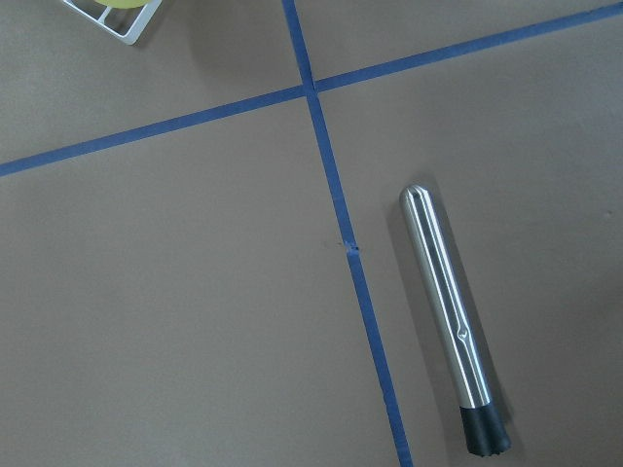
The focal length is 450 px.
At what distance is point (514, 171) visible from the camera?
363 mm

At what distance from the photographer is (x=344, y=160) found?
36.9 centimetres

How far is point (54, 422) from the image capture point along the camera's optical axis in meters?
0.369

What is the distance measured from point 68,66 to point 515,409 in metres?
0.460

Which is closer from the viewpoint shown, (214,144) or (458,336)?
(458,336)

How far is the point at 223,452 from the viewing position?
0.364 m

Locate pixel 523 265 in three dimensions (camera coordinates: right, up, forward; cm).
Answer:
(16.8, -2.3, 36.1)

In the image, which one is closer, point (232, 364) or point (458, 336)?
point (458, 336)

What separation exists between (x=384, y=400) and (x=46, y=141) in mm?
351

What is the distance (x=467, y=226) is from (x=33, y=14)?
0.405 metres

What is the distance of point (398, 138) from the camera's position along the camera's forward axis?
1.206 ft

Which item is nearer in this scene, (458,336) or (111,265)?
(458,336)

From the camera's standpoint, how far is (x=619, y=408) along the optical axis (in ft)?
1.161

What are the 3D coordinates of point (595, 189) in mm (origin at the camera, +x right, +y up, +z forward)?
(226, 37, 360)

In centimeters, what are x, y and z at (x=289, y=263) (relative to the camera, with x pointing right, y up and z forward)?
(-1.8, -2.2, 36.7)

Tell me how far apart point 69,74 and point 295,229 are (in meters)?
0.231

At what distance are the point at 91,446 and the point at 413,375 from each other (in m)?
0.268

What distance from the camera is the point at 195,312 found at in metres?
0.369

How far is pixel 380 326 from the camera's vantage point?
0.363m

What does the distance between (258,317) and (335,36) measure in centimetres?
23.9

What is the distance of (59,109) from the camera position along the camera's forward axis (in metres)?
0.379
